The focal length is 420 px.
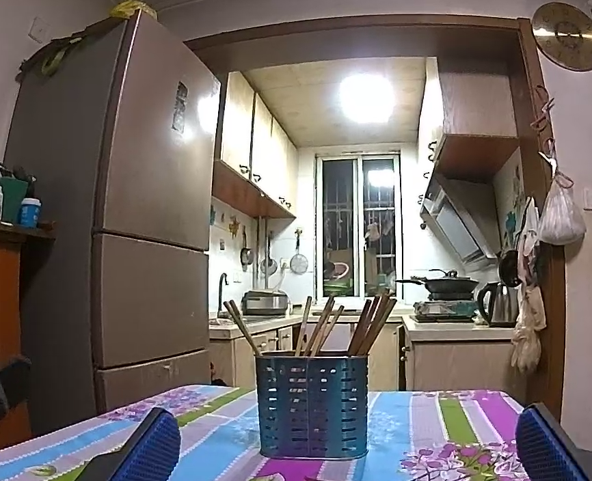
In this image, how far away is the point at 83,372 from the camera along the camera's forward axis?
0.987 metres

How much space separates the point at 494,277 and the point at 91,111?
2.242 meters

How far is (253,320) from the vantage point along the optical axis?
8.637 feet

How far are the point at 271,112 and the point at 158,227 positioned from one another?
216.0cm

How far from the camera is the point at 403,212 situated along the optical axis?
377.6cm

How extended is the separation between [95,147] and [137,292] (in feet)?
1.405

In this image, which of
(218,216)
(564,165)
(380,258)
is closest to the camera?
(564,165)

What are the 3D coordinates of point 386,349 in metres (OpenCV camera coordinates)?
(0.676, 0.818, 3.045)

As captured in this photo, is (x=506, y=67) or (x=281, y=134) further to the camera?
(x=281, y=134)

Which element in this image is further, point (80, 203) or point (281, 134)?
point (281, 134)

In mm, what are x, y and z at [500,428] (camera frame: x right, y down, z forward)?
(316, 292, 555)

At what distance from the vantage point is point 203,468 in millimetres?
468

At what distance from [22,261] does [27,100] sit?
23.80 inches

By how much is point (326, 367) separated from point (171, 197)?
3.139 ft

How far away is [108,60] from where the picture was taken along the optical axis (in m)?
1.117

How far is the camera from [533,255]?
4.684 ft

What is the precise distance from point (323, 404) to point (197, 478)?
0.188 meters

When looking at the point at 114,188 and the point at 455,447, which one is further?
the point at 114,188

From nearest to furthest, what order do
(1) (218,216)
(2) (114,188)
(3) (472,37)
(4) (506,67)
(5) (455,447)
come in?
1. (5) (455,447)
2. (2) (114,188)
3. (3) (472,37)
4. (4) (506,67)
5. (1) (218,216)

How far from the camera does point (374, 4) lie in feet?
5.469

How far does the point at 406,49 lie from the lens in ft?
5.909

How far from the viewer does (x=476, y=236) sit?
2262 mm

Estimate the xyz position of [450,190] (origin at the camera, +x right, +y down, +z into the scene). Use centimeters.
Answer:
(89.0, -30.7, 233.9)
